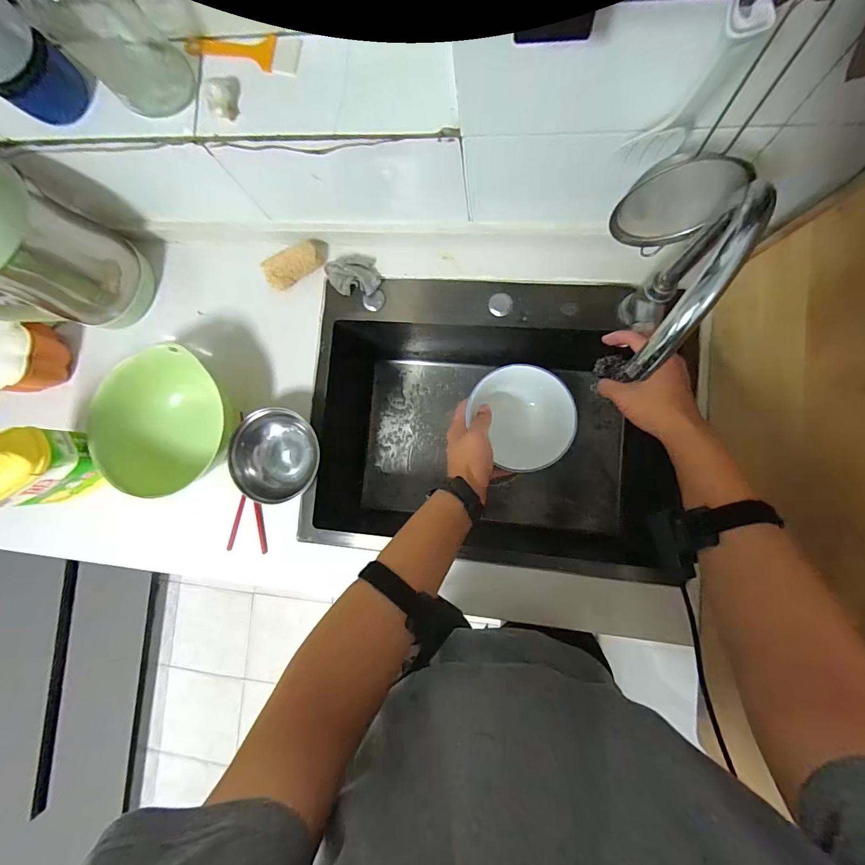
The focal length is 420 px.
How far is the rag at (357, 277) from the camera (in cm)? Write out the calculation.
Endpoints: (326, 278), (382, 278)
True size ≈ 9.3 cm
Size in the image = 382 − 326 = 56 px
Depth = focal length × true size / size in the image = 420 × 9.3 / 56 = 69.8 cm
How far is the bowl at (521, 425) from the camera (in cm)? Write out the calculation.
Endpoints: (465, 419), (577, 419)
True size ≈ 14.4 cm
Size in the image = 577 − 465 = 112 px
Depth = focal length × true size / size in the image = 420 × 14.4 / 112 = 54.0 cm
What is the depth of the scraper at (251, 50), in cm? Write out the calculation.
Endpoints: (185, 48), (300, 56)
True size ≈ 13.8 cm
Size in the image = √((300 − 185)² + (56 − 48)²) = 115 px
Depth = focal length × true size / size in the image = 420 × 13.8 / 115 = 50.4 cm
